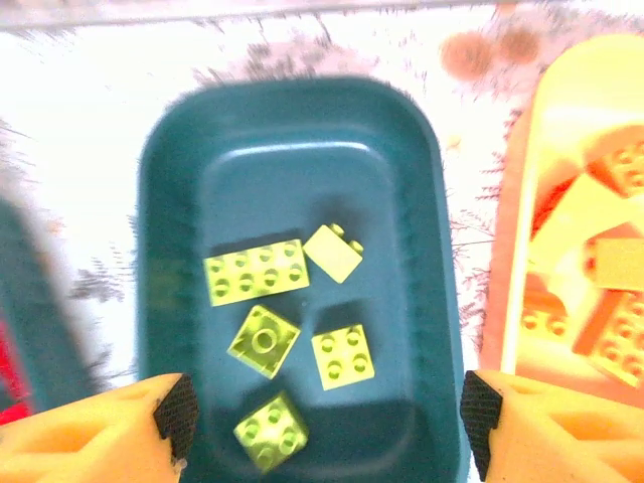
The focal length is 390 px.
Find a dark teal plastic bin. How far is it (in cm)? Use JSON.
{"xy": [269, 161], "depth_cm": 27.1}
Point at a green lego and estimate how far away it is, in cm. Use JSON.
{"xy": [272, 433], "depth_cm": 23.1}
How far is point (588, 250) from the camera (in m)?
0.259
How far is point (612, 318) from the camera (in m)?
0.238
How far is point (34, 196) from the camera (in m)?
0.276
